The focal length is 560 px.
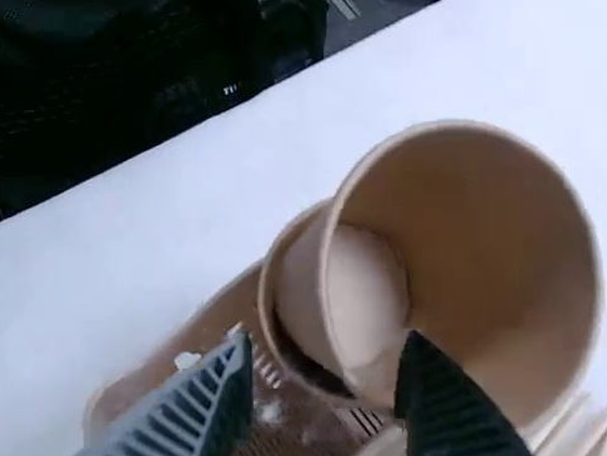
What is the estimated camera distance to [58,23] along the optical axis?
577 millimetres

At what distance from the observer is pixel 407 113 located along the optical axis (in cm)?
43.2

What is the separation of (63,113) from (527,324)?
0.64m

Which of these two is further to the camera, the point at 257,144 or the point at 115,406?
the point at 257,144

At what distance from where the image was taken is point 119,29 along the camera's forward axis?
0.62 m

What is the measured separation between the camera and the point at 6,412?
14.32 inches

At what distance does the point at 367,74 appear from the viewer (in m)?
0.45

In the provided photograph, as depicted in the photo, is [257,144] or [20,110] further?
[20,110]

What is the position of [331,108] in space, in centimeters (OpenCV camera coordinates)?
(2.2, -9.3, 44.4)

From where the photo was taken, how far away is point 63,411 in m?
0.36

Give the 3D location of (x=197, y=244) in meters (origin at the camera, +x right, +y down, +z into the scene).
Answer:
(-0.076, 0.012, 0.405)

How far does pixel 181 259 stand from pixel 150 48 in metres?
0.35

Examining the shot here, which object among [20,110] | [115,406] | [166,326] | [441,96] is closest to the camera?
[115,406]

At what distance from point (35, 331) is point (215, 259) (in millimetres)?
136

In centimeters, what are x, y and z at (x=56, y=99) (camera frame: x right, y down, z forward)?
(-28.5, -14.9, 65.2)

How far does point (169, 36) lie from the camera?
0.66 metres

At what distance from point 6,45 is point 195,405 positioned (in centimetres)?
59.7

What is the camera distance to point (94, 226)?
424 millimetres

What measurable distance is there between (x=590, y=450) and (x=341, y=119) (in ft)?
0.90

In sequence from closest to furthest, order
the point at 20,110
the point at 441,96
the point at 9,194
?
the point at 441,96 < the point at 20,110 < the point at 9,194

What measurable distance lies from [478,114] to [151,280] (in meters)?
0.27

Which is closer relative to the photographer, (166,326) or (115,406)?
(115,406)

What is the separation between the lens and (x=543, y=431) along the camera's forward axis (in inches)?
12.58
